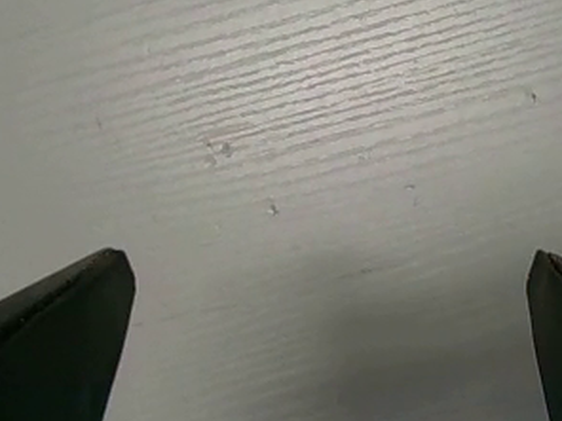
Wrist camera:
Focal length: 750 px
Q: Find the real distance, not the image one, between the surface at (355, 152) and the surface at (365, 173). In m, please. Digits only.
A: 0.007
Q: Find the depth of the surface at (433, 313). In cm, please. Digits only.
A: 20.9
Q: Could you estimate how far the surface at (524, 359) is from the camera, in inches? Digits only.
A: 8.0
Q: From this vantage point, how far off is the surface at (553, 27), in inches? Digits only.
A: 7.7
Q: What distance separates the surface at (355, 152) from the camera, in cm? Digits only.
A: 21.2
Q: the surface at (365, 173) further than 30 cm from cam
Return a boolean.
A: False
